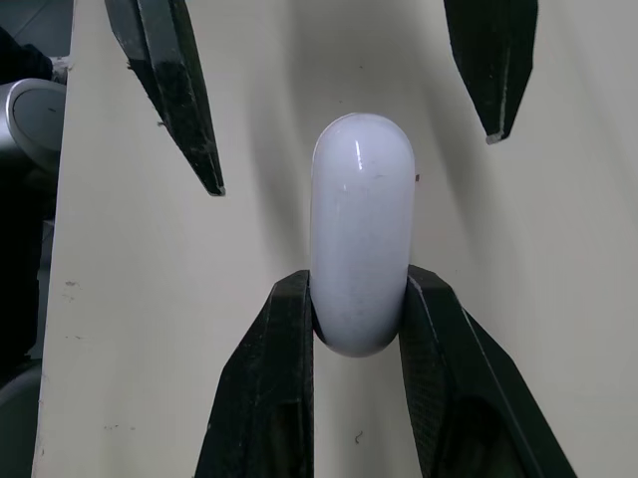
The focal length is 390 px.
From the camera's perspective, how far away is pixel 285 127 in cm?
19.1

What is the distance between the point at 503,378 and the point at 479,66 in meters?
0.074

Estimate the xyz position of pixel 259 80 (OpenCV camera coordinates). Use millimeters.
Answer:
(-30, -82, 198)

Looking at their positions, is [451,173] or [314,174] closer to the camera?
[314,174]

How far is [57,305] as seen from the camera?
0.586 ft

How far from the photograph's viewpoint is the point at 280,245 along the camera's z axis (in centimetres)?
17.8

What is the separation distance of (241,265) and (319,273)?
104 millimetres

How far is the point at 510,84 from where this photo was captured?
0.091 m

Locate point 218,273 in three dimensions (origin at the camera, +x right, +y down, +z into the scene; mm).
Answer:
(-45, 16, 177)

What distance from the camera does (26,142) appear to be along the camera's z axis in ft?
1.006

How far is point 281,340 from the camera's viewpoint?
2.65 inches

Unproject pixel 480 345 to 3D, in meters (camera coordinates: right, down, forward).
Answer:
(0.028, 0.018, 0.066)

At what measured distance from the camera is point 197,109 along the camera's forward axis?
89mm

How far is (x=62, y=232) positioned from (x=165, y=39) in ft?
0.466

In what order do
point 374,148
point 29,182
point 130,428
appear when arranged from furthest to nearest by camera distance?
point 29,182, point 130,428, point 374,148

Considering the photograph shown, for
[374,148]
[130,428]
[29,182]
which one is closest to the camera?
[374,148]

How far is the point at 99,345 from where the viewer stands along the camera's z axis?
17.3 cm

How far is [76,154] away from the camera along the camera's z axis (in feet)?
0.645

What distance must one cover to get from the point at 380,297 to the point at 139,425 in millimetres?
142

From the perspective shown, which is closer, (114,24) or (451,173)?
(114,24)

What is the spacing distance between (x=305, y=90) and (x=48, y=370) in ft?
0.585

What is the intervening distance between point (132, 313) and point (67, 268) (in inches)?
1.59
